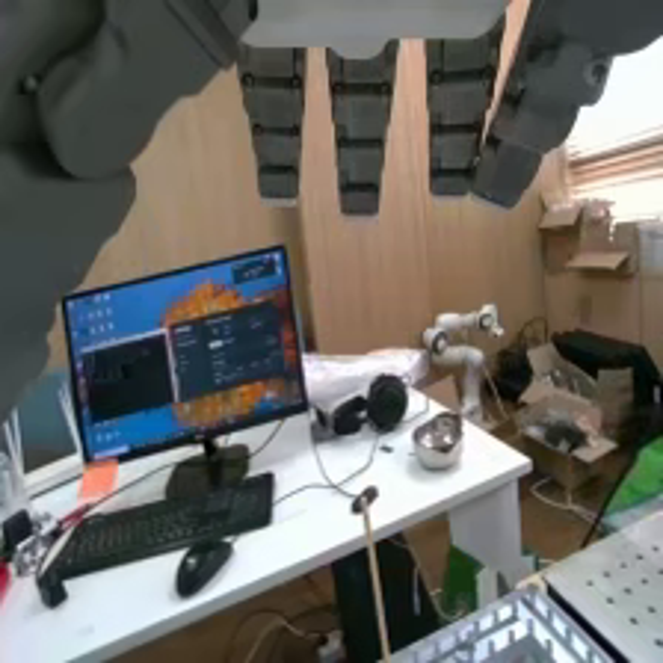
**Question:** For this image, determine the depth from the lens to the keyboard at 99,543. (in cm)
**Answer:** Approximately 83.1 centimetres.

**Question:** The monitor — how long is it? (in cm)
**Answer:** Approximately 53.6 centimetres.

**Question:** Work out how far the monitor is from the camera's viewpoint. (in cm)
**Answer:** Approximately 100.5 centimetres.

